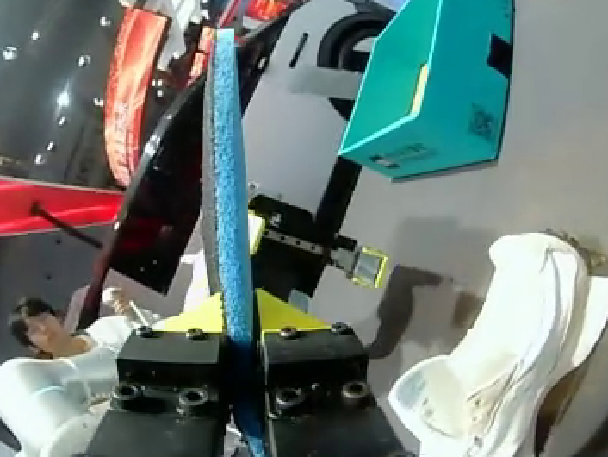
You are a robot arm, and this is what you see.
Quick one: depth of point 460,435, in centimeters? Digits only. 21
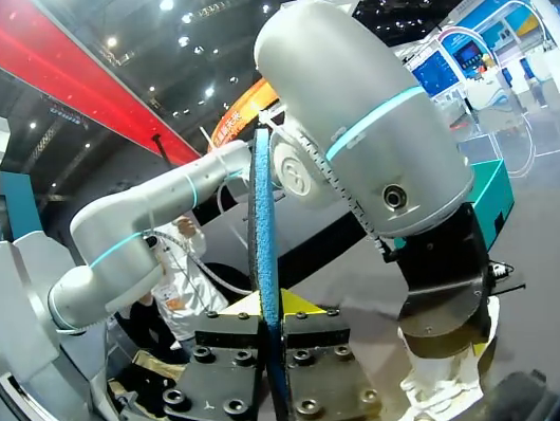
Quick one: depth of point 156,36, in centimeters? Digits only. 336
